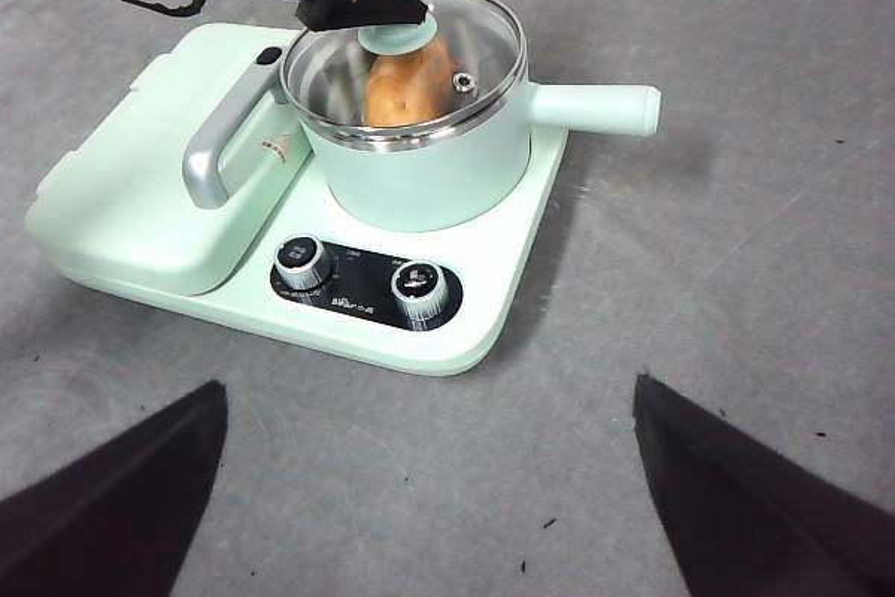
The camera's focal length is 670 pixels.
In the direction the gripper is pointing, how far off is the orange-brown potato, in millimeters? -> ~328 millimetres
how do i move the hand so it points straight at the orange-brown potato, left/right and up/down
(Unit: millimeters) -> 15 millimetres left, then 8 millimetres up
